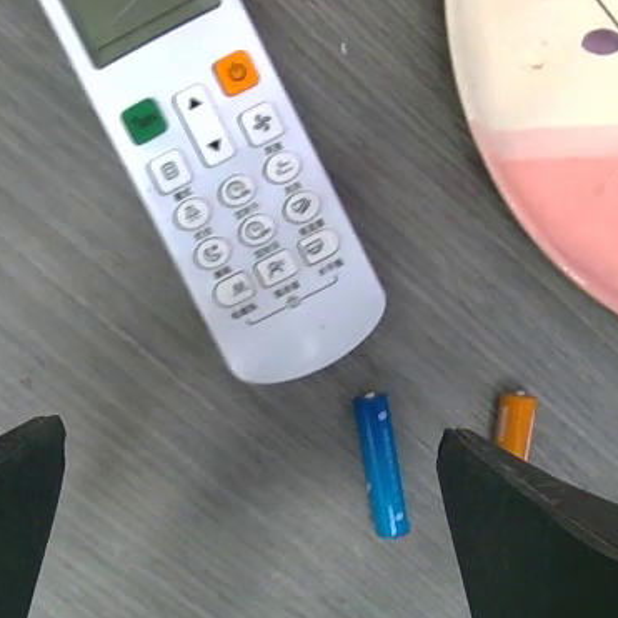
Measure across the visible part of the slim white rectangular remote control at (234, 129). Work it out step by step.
Real size ≈ 4.5 cm
Edges: (134, 181), (289, 101)
Size in pixels = √((289 − 134)² + (181 − 101)²) = 174 px
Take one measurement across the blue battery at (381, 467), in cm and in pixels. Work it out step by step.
Real size ≈ 4.3 cm
Edges: (369, 393), (393, 536)
Size in pixels = √((393 − 369)² + (536 − 393)²) = 145 px
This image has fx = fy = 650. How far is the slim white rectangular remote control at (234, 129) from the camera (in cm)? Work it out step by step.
Distance from the camera = focal length × real size / size in pixels = 650 × 4.5 / 174 = 16.8 cm
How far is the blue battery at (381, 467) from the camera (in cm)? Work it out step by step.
Distance from the camera = focal length × real size / size in pixels = 650 × 4.3 / 145 = 19.3 cm
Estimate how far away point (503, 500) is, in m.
0.11
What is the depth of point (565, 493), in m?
0.10
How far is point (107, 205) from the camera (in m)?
0.19
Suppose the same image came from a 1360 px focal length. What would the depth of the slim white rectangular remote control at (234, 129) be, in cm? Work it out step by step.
Distance from the camera = focal length × real size / size in pixels = 1360 × 4.5 / 174 = 35.2 cm
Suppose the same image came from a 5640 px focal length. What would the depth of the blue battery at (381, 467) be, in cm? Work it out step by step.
Distance from the camera = focal length × real size / size in pixels = 5640 × 4.3 / 145 = 167.3 cm
